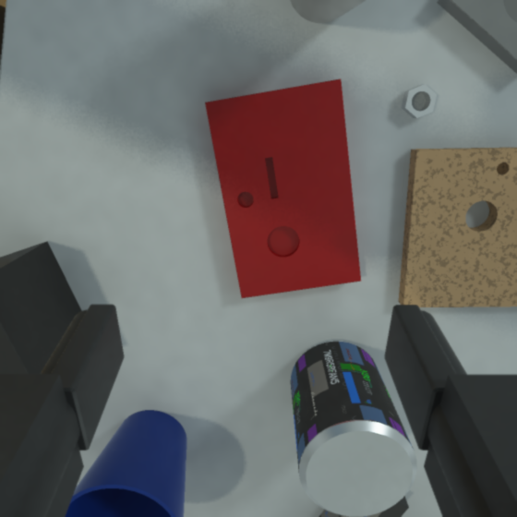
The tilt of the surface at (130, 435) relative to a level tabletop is 82°.
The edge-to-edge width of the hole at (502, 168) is 0.9 centimeters.
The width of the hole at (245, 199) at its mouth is 1.2 centimeters.
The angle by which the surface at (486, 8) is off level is 0°.
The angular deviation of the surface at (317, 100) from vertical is 90°.
